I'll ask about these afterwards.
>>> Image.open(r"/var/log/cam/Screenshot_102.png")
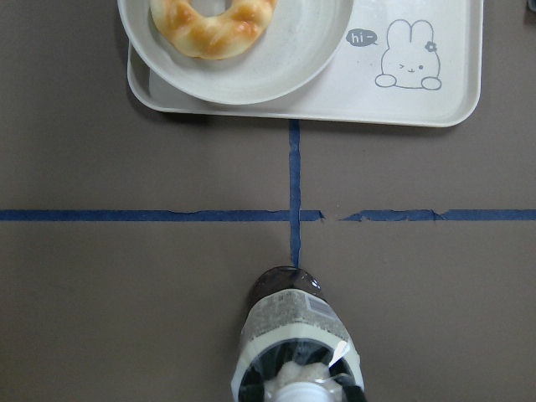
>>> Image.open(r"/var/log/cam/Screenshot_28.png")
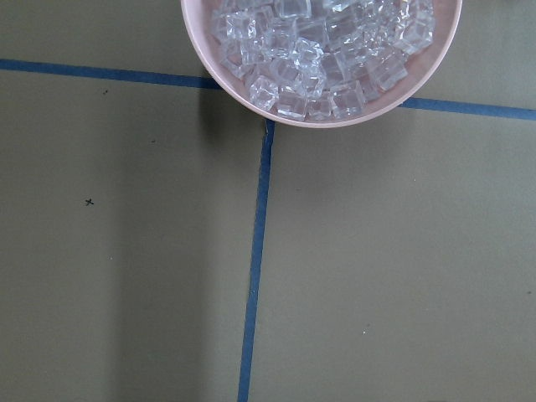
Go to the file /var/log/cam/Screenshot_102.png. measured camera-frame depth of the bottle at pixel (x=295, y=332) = 20.5 cm
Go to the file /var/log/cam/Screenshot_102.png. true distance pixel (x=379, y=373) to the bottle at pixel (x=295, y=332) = 18.6 cm
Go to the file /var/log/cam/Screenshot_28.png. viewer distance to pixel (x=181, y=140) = 37.5 cm
